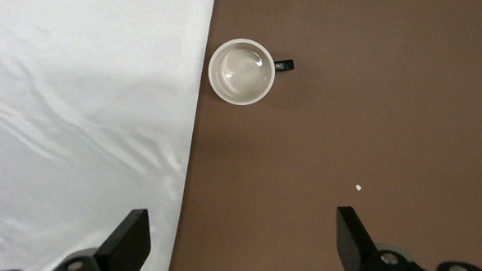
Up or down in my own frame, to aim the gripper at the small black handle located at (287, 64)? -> up
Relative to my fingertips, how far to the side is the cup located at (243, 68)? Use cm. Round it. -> left 2
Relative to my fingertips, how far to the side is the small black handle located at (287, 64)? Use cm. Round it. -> right 5
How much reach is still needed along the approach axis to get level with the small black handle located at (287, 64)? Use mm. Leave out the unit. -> 322
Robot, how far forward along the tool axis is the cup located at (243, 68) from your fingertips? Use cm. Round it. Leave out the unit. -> 39
